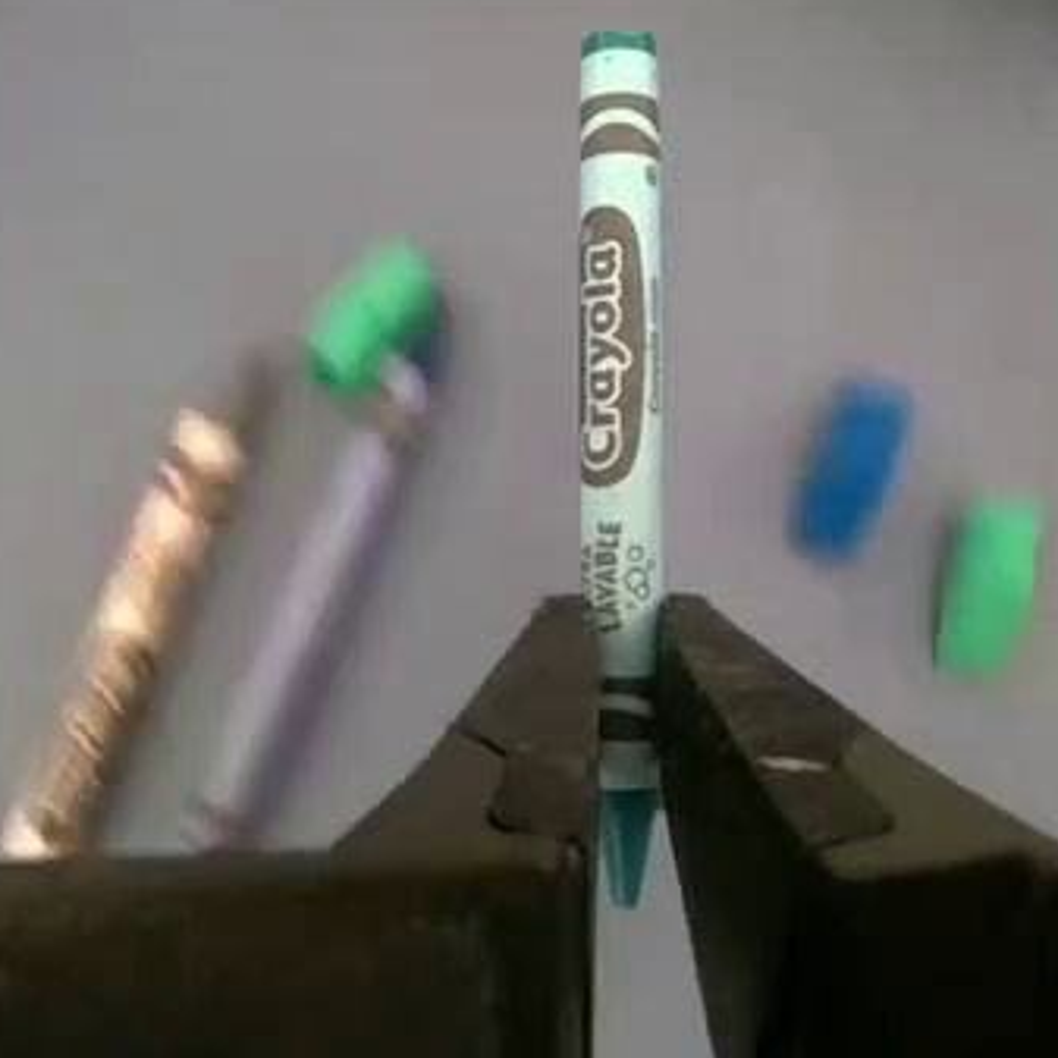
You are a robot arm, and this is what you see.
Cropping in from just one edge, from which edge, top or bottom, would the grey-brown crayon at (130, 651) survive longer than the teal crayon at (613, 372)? top
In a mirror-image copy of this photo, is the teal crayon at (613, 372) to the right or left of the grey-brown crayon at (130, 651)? left
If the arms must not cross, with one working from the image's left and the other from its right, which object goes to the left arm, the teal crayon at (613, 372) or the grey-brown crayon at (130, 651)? the grey-brown crayon
